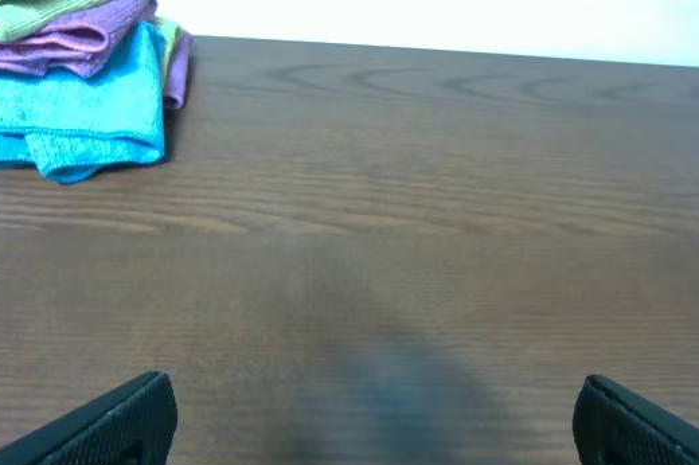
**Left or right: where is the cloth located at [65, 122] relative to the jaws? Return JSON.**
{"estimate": "left"}

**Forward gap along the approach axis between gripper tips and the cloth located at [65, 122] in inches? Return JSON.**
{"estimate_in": 10.1}

